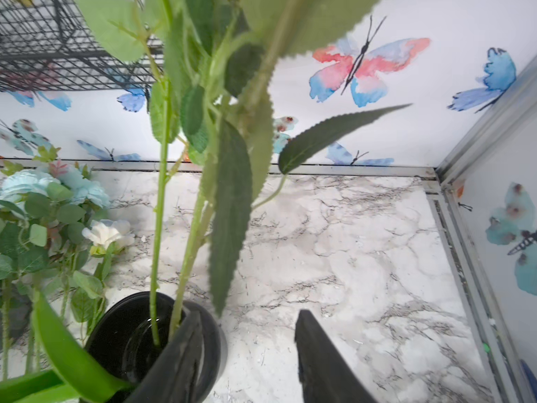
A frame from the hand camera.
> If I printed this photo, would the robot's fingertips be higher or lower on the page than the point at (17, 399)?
Higher.
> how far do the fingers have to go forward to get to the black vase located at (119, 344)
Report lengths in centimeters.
6.8 centimeters.
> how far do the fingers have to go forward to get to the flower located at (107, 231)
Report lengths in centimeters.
25.7 centimeters.
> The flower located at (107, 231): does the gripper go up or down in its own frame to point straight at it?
Down.
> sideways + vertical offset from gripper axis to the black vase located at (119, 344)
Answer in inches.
Left 4.4 inches, down 4.8 inches.
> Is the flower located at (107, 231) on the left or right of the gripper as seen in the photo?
Left.
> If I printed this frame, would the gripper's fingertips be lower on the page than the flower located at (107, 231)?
Yes.
